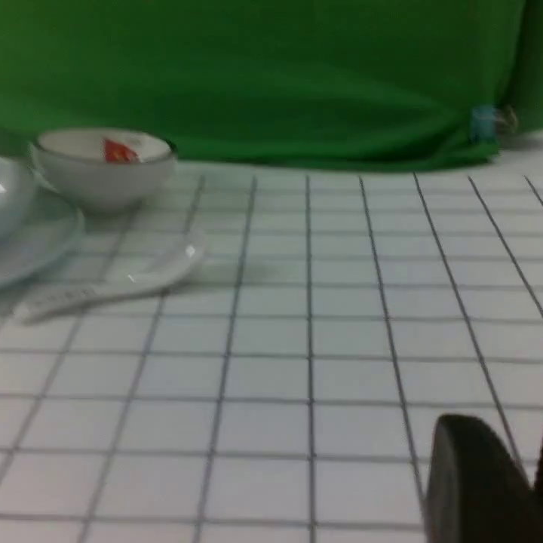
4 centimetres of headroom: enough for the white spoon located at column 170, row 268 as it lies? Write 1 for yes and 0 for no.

1

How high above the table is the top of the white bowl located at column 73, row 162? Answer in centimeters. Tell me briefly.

It reaches 5.5 centimetres.

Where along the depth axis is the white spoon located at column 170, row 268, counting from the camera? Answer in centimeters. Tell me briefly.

Somewhere near 44.1 centimetres.

